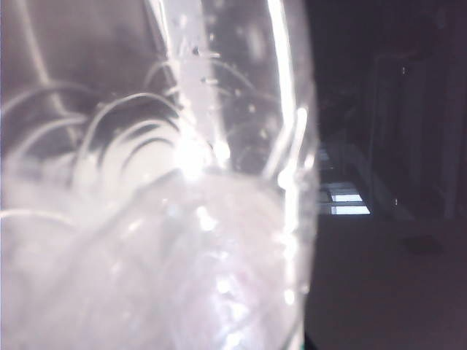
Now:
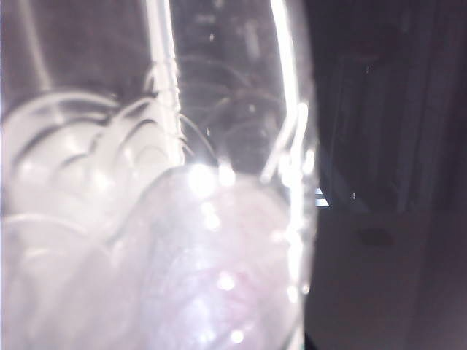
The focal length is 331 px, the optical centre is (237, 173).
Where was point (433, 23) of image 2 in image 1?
out of view
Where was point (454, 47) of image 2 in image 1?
out of view
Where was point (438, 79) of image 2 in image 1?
out of view
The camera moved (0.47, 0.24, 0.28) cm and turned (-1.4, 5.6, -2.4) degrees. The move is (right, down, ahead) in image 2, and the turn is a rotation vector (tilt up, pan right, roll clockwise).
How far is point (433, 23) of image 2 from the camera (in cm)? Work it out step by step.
Match in image 1: out of view, so can't triangulate
Depth by eye ≈ 43.5 cm
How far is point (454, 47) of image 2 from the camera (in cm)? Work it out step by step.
Match in image 1: out of view, so can't triangulate
Depth by eye ≈ 43.8 cm
